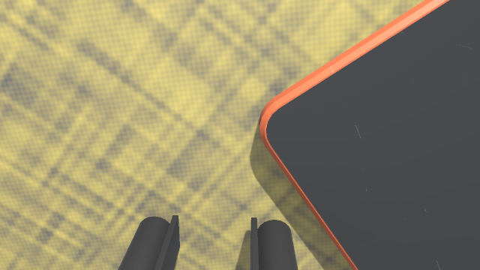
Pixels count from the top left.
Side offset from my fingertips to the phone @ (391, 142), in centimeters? 5.7 cm to the right
